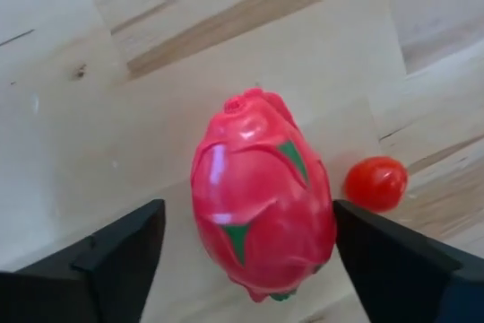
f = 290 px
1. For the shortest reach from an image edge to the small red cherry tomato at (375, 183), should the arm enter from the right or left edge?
right
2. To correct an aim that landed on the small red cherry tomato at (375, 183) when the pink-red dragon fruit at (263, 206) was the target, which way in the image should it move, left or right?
left
